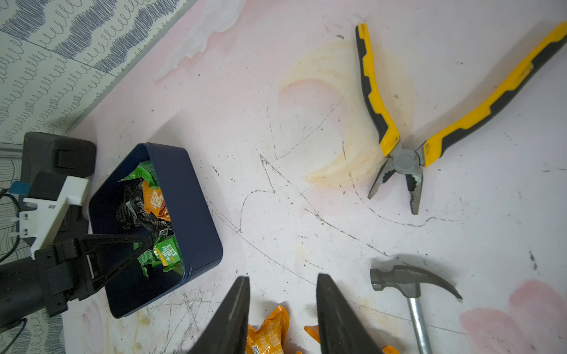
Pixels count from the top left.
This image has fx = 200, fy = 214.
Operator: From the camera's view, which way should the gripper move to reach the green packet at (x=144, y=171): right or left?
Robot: left
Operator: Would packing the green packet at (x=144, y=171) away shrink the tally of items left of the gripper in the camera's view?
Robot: yes
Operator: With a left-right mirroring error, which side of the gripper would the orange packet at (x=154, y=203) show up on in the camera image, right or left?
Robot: right
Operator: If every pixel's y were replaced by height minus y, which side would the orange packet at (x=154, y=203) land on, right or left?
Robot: left
